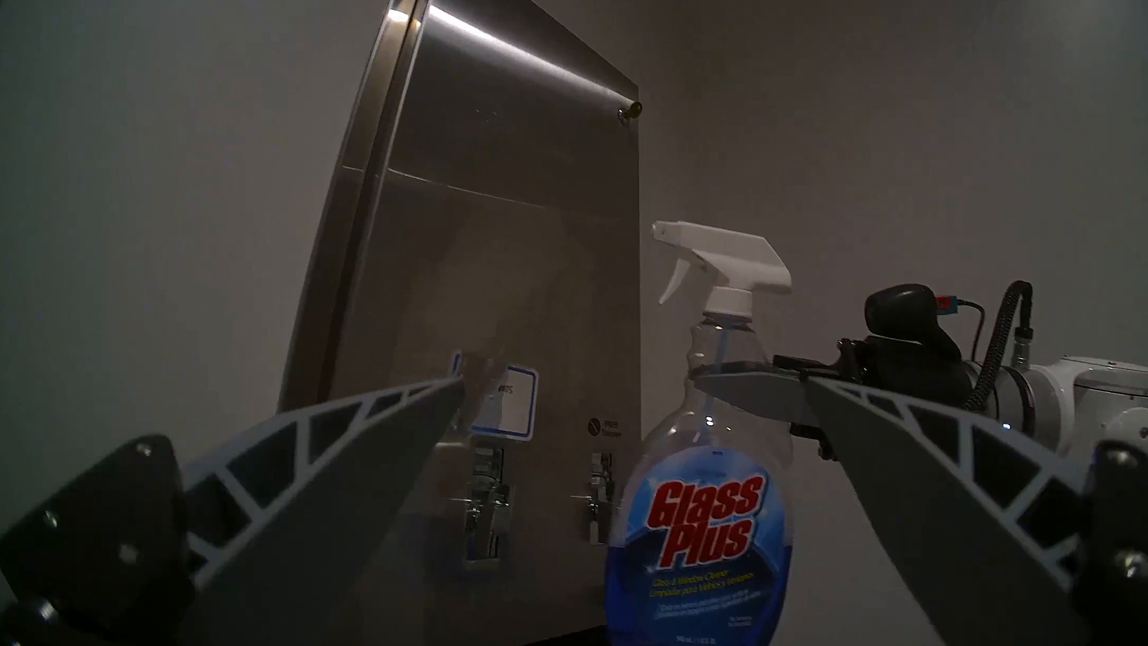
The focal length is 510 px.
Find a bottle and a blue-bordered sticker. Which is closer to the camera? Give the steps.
Bottle: pixel (701, 533), depth ≈ 28.2 cm
Blue-bordered sticker: pixel (509, 410), depth ≈ 40.4 cm
Depths: 28.2 < 40.4
Closer to the camera: bottle
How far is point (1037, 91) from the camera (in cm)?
62.1
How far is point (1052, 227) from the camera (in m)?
0.577
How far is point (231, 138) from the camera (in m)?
0.338
